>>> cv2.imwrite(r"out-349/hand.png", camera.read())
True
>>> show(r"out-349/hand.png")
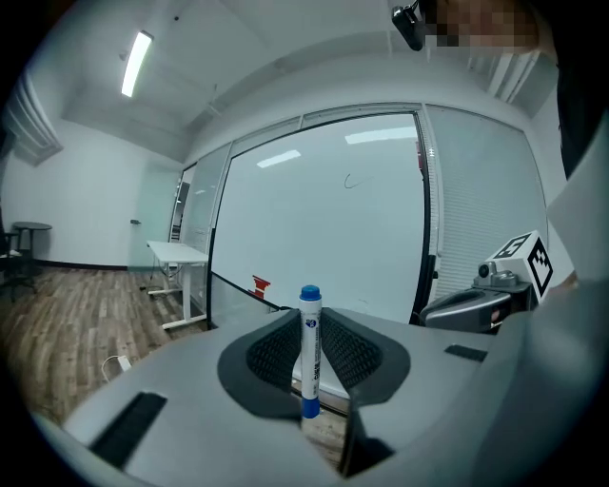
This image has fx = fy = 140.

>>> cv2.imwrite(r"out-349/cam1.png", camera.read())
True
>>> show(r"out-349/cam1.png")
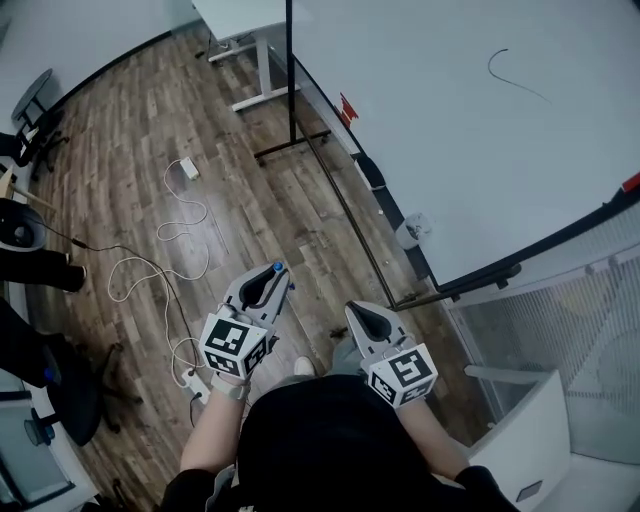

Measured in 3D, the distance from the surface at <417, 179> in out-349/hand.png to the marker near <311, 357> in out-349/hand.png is 55cm.
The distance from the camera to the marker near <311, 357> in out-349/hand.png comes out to 10cm.
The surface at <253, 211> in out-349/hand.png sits 74cm from the camera.
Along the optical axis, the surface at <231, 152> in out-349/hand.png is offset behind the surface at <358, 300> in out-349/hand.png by 119cm.
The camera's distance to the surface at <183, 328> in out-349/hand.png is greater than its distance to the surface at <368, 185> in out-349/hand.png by 64cm.
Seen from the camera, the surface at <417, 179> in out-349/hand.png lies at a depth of 38cm.
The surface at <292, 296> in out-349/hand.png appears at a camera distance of 57cm.
